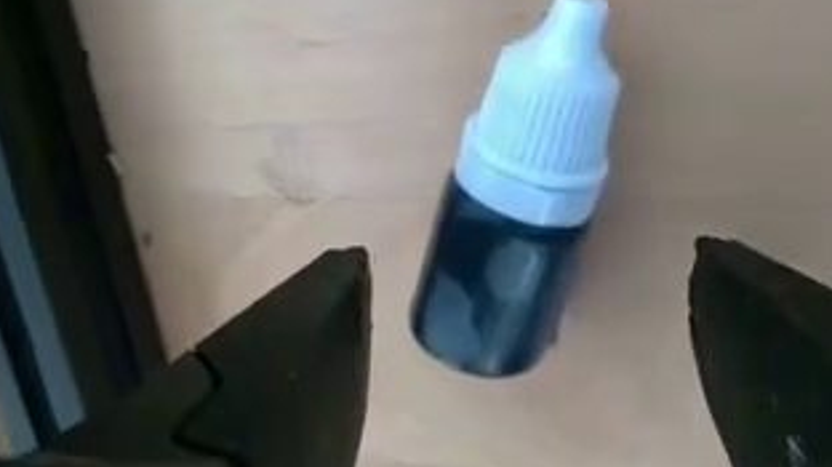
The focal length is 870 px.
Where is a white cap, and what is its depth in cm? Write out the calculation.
Location: (534, 142)
Opposite edges: (491, 85), (609, 125)
Apparent size = √((609 - 491)² + (125 - 85)²) = 125 px
Real size ≈ 1.5 cm
Distance = focal length × real size / apparent size = 870 × 1.5 / 125 = 10.4 cm
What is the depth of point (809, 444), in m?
0.08
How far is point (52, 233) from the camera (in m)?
0.13
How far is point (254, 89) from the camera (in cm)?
12.7
